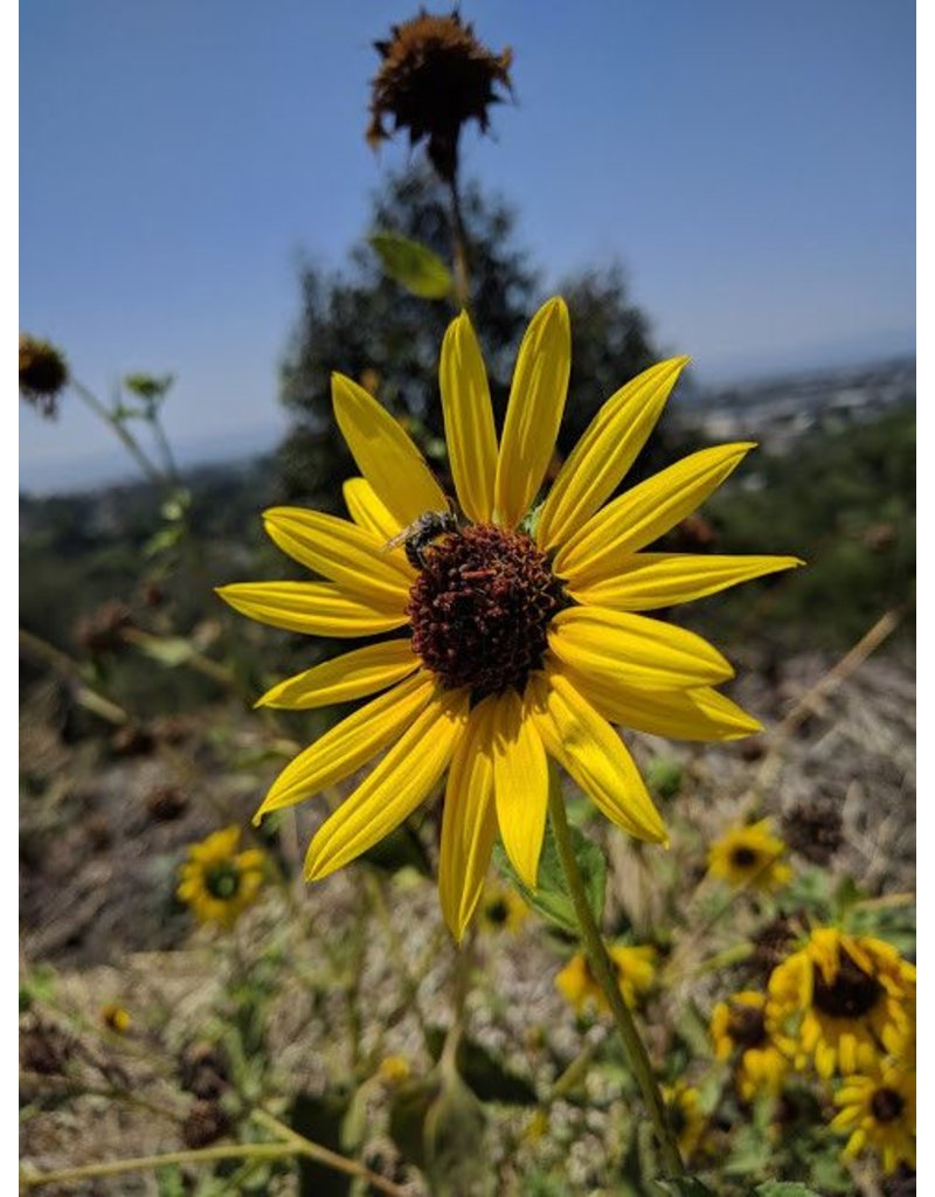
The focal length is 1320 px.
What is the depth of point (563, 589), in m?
0.195
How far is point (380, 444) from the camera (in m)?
0.206
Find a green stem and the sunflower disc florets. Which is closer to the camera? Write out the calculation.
Green stem: pixel (609, 986), depth ~ 17.5 cm
Sunflower disc florets: pixel (484, 609), depth ~ 19.5 cm
Compare the depths: 17.5 < 19.5
Closer: green stem
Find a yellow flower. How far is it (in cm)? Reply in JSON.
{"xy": [498, 615], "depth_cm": 19.5}
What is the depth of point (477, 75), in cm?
25.8
